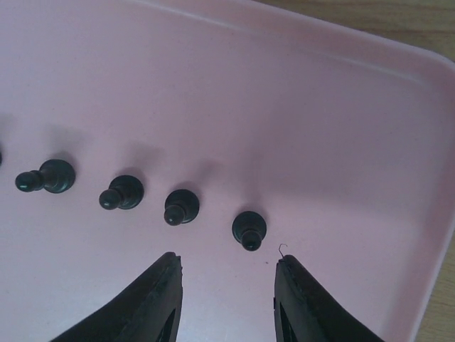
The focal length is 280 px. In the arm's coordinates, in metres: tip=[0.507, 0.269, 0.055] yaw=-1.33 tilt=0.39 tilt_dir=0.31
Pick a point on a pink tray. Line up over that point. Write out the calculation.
Pink tray: pixel (311, 122)
Spot straight below the gripper: (233, 238)
Gap right in the image: about 0.035 m
Gap up in the image: about 0.054 m
Image right, in the arm's axes = (cos(yaw), sin(yaw)) = (cos(-1.33), sin(-1.33)) = (0.238, -0.971)
Image up, in the arm's axes = (-sin(yaw), cos(yaw)) = (0.971, 0.238)
Move = gap right * image right + gap up * image up = 0.035 * (0.238, -0.971) + 0.054 * (0.971, 0.238) = (0.061, -0.021) m
Goal = tip + move = (0.507, 0.269) + (0.061, -0.021) = (0.568, 0.248) m
Distance to move = sqrt(0.061^2 + (-0.021)^2) = 0.065 m
Lined up already (within 0.02 m)? 0.065 >= 0.02, so no
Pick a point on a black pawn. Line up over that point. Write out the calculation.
Black pawn: pixel (55, 176)
Spot straight below the gripper: (233, 238)
Gap right in the image: about -0.078 m
Gap up in the image: about 0.030 m
Image right, in the arm's axes = (cos(yaw), sin(yaw)) = (cos(-1.33), sin(-1.33)) = (0.238, -0.971)
Image up, in the arm's axes = (-sin(yaw), cos(yaw)) = (0.971, 0.238)
Move = gap right * image right + gap up * image up = -0.078 * (0.238, -0.971) + 0.030 * (0.971, 0.238) = (0.011, 0.083) m
Goal = tip + move = (0.507, 0.269) + (0.011, 0.083) = (0.518, 0.352) m
Distance to move = sqrt(0.011^2 + 0.083^2) = 0.084 m
Lined up already (within 0.02 m)? 0.084 >= 0.02, so no
